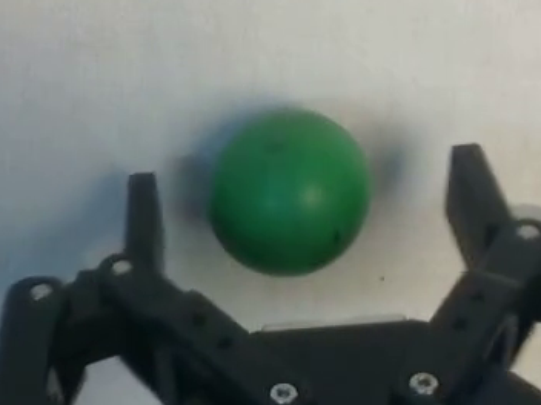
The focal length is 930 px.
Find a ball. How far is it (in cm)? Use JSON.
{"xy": [289, 190], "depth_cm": 22.9}
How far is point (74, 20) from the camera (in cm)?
24.0
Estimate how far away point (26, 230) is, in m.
0.275
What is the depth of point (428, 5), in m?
0.244
